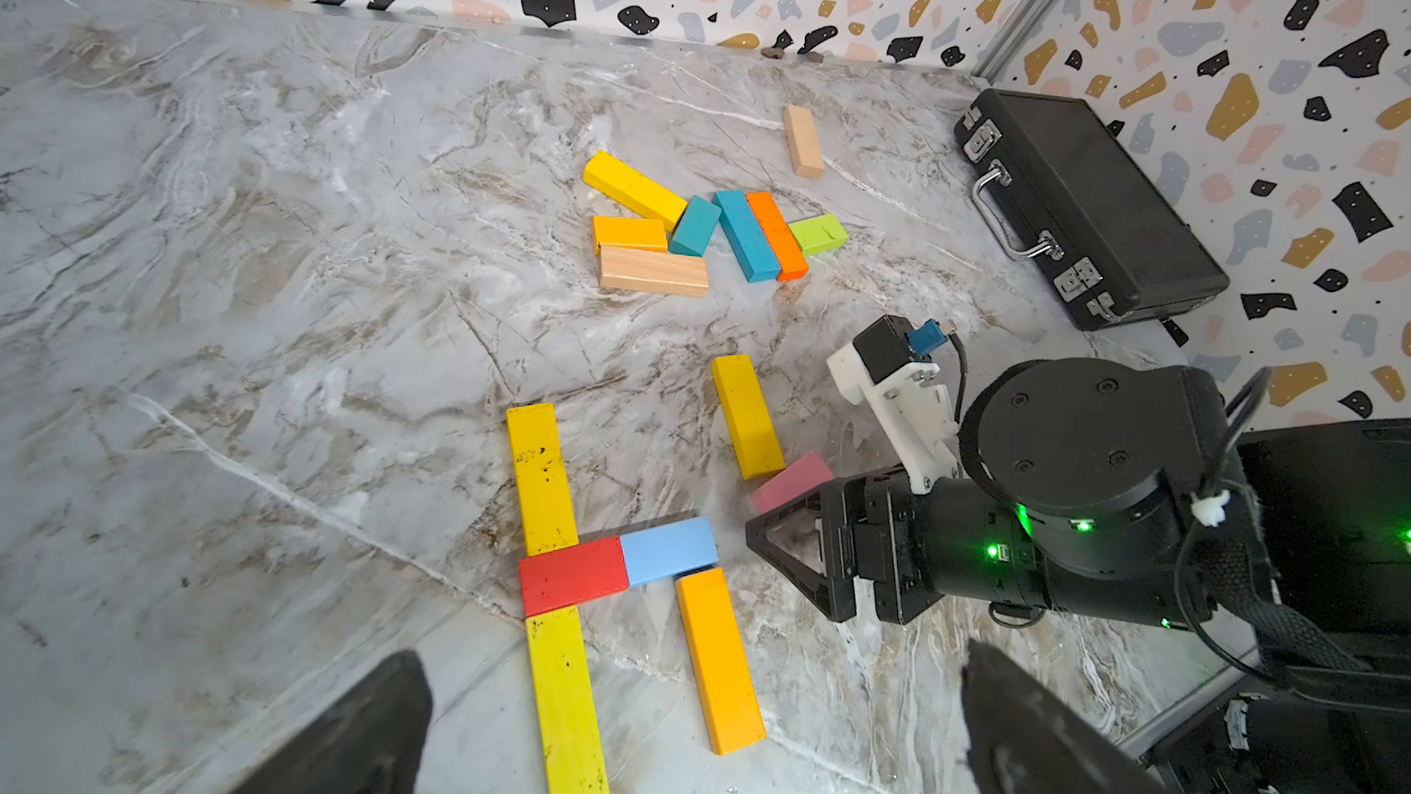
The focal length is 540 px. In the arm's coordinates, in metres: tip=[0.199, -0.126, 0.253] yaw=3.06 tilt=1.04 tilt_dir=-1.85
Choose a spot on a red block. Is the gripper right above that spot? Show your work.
Red block: at (576, 575)
Where the gripper would land: (558, 702)
Gap right in the picture ≈ 0.004 m
Gap up in the picture ≈ 0.060 m
Picture right, in the arm's axes = (cos(yaw), sin(yaw)) = (cos(3.06), sin(3.06)) = (-0.997, 0.082)
Picture up, in the arm's axes = (-sin(yaw), cos(yaw)) = (-0.082, -0.997)
Move = gap right × picture right + gap up × picture up = 0.004 × (-0.997, 0.082) + 0.060 × (-0.082, -0.997) = (-0.009, -0.059) m
New position = tip + move = (0.199, -0.126) + (-0.009, -0.059) = (0.190, -0.185) m
Length of the move = √((-0.009)² + (-0.059)²) = 0.060 m
Lined up (within 0.02 m)? 0.060 ≥ 0.02, so no
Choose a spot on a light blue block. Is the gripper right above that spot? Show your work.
Light blue block: at (662, 552)
Where the gripper would land: (558, 702)
Gap right in the picture ≈ 0.055 m
Gap up in the picture ≈ 0.075 m
Picture right, in the arm's axes = (cos(yaw), sin(yaw)) = (cos(3.06), sin(3.06)) = (-0.997, 0.082)
Picture up, in the arm's axes = (-sin(yaw), cos(yaw)) = (-0.082, -0.997)
Move = gap right × picture right + gap up × picture up = 0.055 × (-0.997, 0.082) + 0.075 × (-0.082, -0.997) = (-0.061, -0.070) m
New position = tip + move = (0.199, -0.126) + (-0.061, -0.070) = (0.138, -0.196) m
Length of the move = √((-0.061)² + (-0.070)²) = 0.093 m
Lined up (within 0.02 m)? 0.093 ≥ 0.02, so no
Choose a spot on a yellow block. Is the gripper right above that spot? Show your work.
Yellow block: at (721, 665)
Where the gripper would land: (558, 702)
Gap right in the picture ≈ 0.092 m
Gap up in the picture ≈ 0.018 m
Picture right, in the arm's axes = (cos(yaw), sin(yaw)) = (cos(3.06), sin(3.06)) = (-0.997, 0.082)
Picture up, in the arm's axes = (-sin(yaw), cos(yaw)) = (-0.082, -0.997)
Move = gap right × picture right + gap up × picture up = 0.092 × (-0.997, 0.082) + 0.018 × (-0.082, -0.997) = (-0.093, -0.010) m
New position = tip + move = (0.199, -0.126) + (-0.093, -0.010) = (0.106, -0.136) m
Length of the move = √((-0.093)² + (-0.010)²) = 0.094 m
Lined up (within 0.02 m)? 0.094 ≥ 0.02, so no
